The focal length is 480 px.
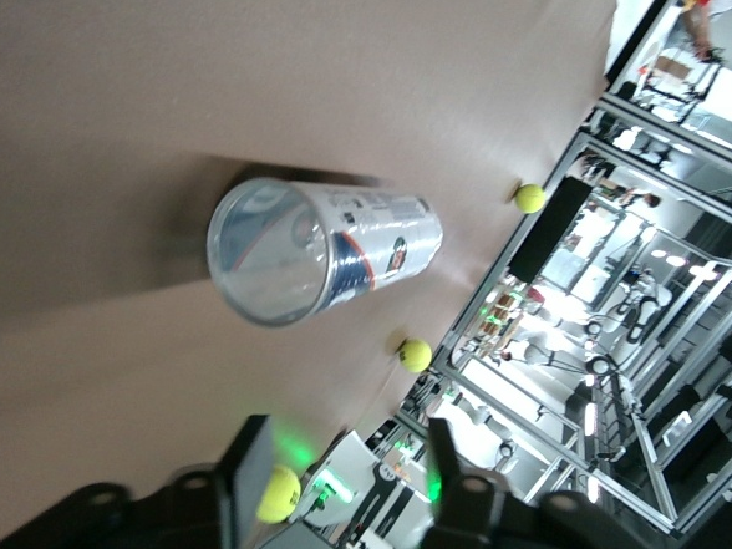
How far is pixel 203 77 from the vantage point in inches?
7.90

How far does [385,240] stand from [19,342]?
194 millimetres

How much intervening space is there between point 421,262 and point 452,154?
21.4 centimetres

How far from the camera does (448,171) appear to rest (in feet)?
1.870

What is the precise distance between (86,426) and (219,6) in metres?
0.227

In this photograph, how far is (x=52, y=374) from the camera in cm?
22.5

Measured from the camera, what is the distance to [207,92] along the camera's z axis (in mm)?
207

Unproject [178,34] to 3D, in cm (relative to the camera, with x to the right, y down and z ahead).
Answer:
(-6.9, -8.9, 18.0)

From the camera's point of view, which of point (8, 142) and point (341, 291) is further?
point (341, 291)

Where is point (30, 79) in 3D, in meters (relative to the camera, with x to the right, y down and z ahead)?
(-0.102, -0.059, 0.148)

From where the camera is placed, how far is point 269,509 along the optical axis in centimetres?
59.9

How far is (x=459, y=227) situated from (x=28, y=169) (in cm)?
70.4

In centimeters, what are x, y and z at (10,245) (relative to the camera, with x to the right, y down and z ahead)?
(-12.6, -1.0, 17.3)

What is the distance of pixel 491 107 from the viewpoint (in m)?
0.562

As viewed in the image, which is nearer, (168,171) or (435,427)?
(435,427)

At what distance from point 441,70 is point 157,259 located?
27.2 cm

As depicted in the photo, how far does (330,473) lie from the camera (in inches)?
37.20

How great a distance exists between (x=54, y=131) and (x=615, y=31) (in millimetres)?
1186

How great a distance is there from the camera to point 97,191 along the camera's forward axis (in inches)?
7.48

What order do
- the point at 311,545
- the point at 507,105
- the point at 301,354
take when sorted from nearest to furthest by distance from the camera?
the point at 301,354, the point at 507,105, the point at 311,545

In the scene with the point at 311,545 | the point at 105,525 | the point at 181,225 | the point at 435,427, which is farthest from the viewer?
the point at 311,545

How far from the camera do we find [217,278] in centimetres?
26.9
